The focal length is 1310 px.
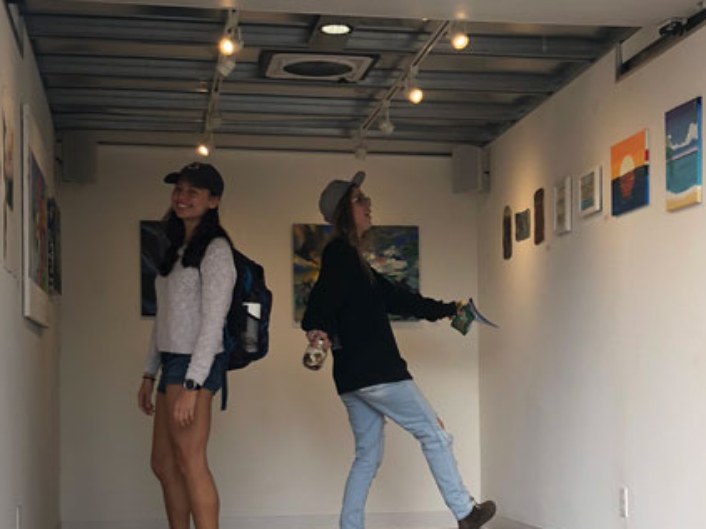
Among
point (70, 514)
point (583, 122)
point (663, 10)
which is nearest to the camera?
point (663, 10)

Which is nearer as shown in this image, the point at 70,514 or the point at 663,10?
the point at 663,10

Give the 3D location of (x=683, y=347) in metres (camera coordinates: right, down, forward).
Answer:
(1.31, 0.33, 5.17)

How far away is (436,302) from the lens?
694 centimetres

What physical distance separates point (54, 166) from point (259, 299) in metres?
2.83

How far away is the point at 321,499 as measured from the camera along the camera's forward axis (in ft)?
27.2

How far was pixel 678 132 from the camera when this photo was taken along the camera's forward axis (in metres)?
5.24

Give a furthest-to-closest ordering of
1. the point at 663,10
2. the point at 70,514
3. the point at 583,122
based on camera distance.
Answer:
1. the point at 70,514
2. the point at 583,122
3. the point at 663,10

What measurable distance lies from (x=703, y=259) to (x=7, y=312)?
260 centimetres

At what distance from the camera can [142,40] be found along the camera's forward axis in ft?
19.3

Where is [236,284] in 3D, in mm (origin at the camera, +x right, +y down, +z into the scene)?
(-469, 81, 5279)

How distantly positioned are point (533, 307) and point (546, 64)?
1382mm

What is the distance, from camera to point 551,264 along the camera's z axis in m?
6.89

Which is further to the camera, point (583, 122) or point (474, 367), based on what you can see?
point (474, 367)

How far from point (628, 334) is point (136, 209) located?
11.8 feet

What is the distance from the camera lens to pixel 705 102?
5.01 m

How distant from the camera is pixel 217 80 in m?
6.67

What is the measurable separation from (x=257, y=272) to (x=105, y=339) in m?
3.03

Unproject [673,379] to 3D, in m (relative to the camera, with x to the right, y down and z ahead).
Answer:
(1.30, 0.47, 5.26)

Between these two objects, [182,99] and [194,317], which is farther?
[182,99]

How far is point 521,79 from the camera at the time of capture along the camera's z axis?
22.4ft

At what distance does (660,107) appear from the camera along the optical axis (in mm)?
5448

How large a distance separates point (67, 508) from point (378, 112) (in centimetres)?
304
